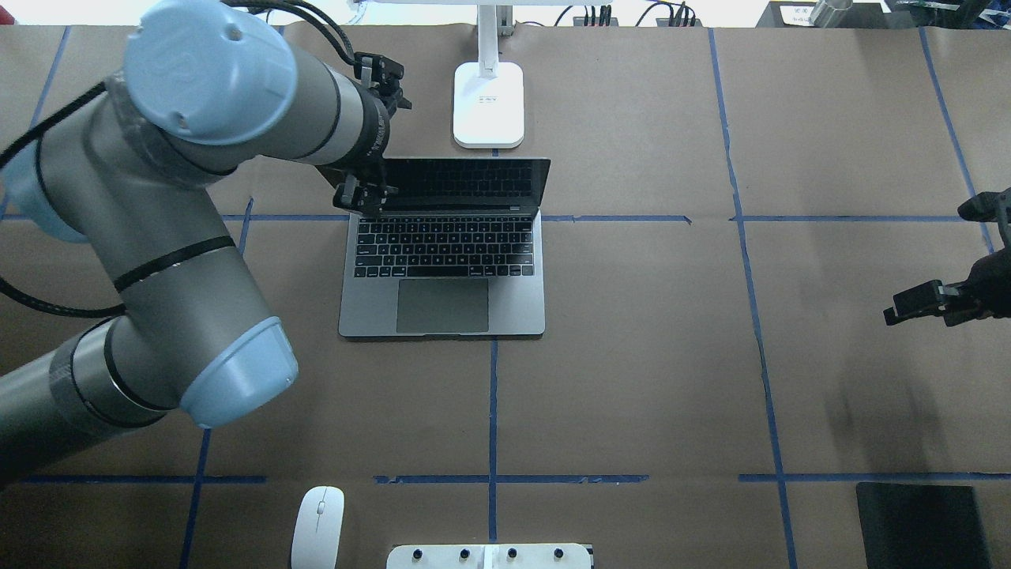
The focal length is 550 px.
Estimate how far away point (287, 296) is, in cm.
84.9
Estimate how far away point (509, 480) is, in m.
0.758
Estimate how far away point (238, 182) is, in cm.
91.8
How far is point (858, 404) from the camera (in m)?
0.797
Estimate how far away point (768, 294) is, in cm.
85.4
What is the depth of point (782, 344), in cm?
82.6
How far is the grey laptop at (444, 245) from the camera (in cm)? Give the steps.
Real size ~ 31.0 cm
Opposite edges: (345, 245), (542, 245)
Size in pixels = 542 - 345 = 197 px
Depth = focal length * real size / size in pixels = 550 * 31.0 / 197 = 86.5 cm
